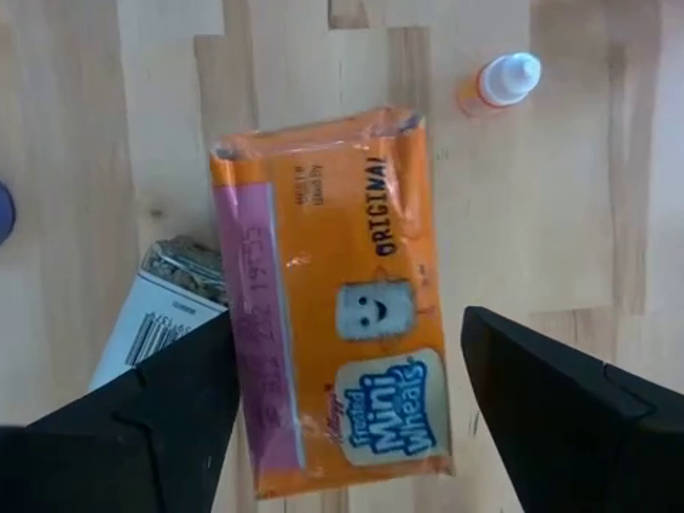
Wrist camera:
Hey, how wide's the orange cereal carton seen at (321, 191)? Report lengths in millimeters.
38 mm
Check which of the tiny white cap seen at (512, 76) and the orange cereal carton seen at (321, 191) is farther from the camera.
the tiny white cap
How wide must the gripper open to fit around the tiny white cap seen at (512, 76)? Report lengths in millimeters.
23 mm
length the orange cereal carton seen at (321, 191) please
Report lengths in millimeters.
69 mm
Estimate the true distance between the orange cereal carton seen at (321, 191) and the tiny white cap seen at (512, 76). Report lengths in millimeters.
118 mm
